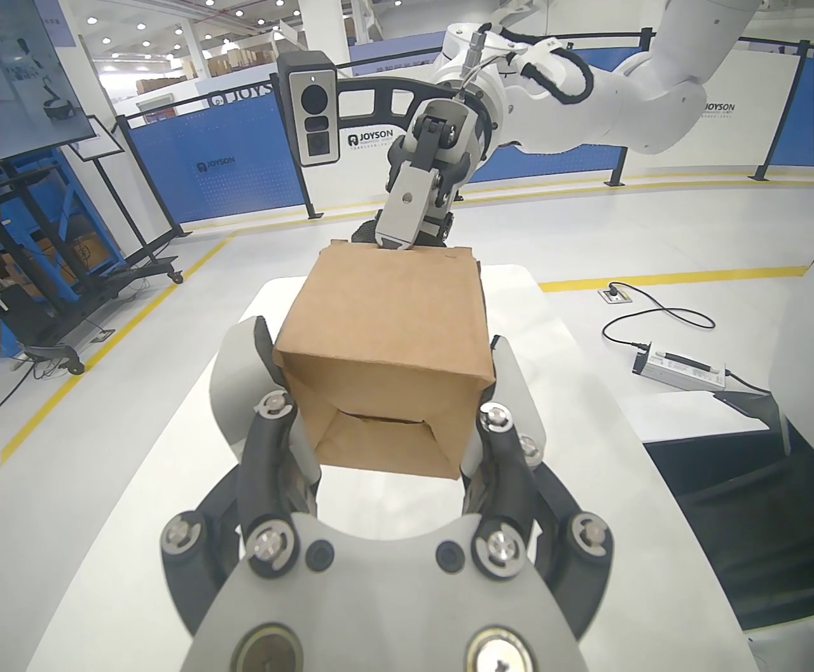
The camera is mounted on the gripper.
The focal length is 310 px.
need width of the brown carton Answer: 0.078 meters
Distance of the brown carton from the lens? Answer: 0.122 meters
